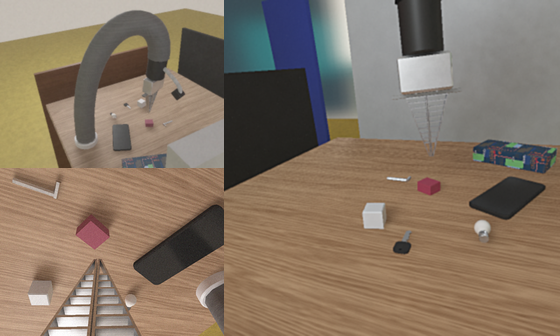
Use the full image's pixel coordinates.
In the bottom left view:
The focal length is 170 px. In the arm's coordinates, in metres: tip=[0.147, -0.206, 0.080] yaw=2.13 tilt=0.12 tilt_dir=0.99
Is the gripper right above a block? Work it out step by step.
Block: at (92, 232)
Going straight down, the gripper lands at: (97, 236)
Error right in the image ~ -0.004 m
Error up in the image ~ 0.006 m
Image right, in the arm's axes = (cos(yaw), sin(yaw)) = (cos(2.13), sin(2.13)) = (-0.531, 0.848)
Image up, in the arm's axes = (-sin(yaw), cos(yaw)) = (-0.848, -0.531)
Move = error right * image right + error up * image up = -0.004 * (-0.531, 0.848) + 0.006 * (-0.848, -0.531) = (-0.003, -0.007) m
Goal = tip + move = (0.147, -0.206) + (-0.003, -0.007) = (0.144, -0.213) m
Distance to move = sqrt((-0.003)**2 + (-0.007)**2) = 0.008 m
Lined up (within 0.02 m)? 0.008 < 0.02, so yes
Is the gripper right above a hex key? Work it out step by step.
Hex key: at (39, 188)
Going straight down, the gripper lands at: (97, 236)
Error right in the image ~ -0.060 m
Error up in the image ~ 0.055 m
Image right, in the arm's axes = (cos(yaw), sin(yaw)) = (cos(2.13), sin(2.13)) = (-0.531, 0.848)
Image up, in the arm's axes = (-sin(yaw), cos(yaw)) = (-0.848, -0.531)
Move = error right * image right + error up * image up = -0.060 * (-0.531, 0.848) + 0.055 * (-0.848, -0.531) = (-0.015, -0.080) m
Goal = tip + move = (0.147, -0.206) + (-0.015, -0.080) = (0.132, -0.286) m
Distance to move = sqrt((-0.015)**2 + (-0.080)**2) = 0.081 m
Lined up (within 0.02 m)? 0.081 >= 0.02, so no
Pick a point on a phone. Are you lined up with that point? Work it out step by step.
Phone: at (184, 246)
Going straight down, the gripper lands at: (97, 236)
Error right in the image ~ 0.124 m
Error up in the image ~ -0.028 m
Image right, in the arm's axes = (cos(yaw), sin(yaw)) = (cos(2.13), sin(2.13)) = (-0.531, 0.848)
Image up, in the arm's axes = (-sin(yaw), cos(yaw)) = (-0.848, -0.531)
Move = error right * image right + error up * image up = 0.124 * (-0.531, 0.848) + (-0.028) * (-0.848, -0.531) = (-0.042, 0.120) m
Goal = tip + move = (0.147, -0.206) + (-0.042, 0.120) = (0.105, -0.086) m
Distance to move = sqrt((-0.042)**2 + 0.120**2) = 0.127 m
Lined up (within 0.02 m)? 0.127 >= 0.02, so no
